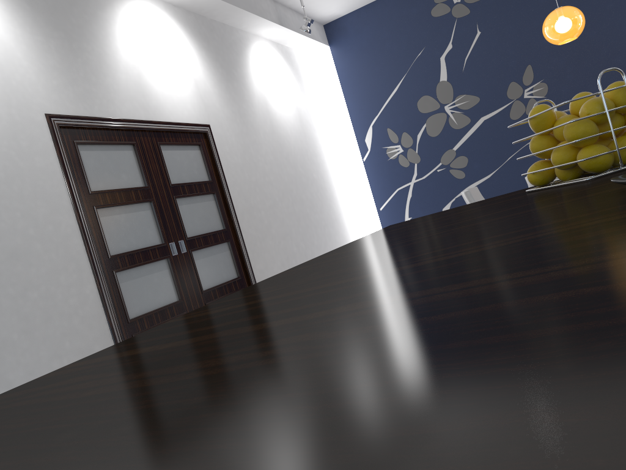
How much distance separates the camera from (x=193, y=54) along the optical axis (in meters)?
5.07

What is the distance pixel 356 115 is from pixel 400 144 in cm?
75

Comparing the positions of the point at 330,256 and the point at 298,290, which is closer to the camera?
the point at 298,290

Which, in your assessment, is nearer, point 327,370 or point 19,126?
point 327,370

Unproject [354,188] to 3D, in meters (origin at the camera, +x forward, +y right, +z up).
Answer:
(7.84, 0.60, 0.67)

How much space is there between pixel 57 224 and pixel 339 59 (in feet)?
16.9

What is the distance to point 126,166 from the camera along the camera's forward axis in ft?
13.2

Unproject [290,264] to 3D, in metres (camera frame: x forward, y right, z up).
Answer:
(5.69, -0.23, -0.31)

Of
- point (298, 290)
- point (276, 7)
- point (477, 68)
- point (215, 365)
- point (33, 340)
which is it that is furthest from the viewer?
point (477, 68)

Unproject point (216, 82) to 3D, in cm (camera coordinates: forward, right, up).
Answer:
(531, -94, 149)

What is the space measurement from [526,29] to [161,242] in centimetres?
503

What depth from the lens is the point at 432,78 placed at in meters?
6.99

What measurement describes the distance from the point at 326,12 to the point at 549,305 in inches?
293

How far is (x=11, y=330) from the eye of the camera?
2.90 m

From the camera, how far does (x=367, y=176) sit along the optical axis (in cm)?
755

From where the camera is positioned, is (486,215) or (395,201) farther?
(395,201)

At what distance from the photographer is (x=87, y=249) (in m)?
3.45

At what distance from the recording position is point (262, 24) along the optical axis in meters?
6.04

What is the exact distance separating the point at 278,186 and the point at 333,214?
1295 millimetres

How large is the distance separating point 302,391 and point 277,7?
6.65 m

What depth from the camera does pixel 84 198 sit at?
357 centimetres

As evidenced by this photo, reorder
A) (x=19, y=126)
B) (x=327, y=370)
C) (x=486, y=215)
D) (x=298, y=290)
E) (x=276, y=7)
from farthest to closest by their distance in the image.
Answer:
1. (x=276, y=7)
2. (x=19, y=126)
3. (x=486, y=215)
4. (x=298, y=290)
5. (x=327, y=370)

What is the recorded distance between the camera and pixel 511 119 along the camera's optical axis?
6.66m
